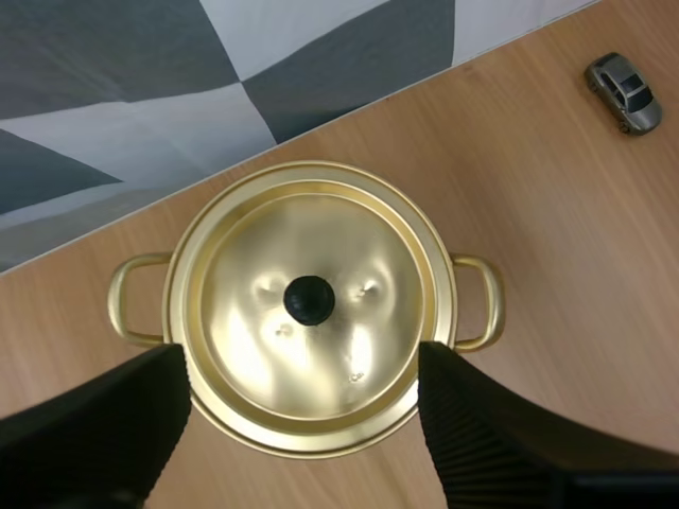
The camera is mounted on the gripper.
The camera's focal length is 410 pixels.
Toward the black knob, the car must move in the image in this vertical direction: down.
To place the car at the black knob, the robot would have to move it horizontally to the left in the image.
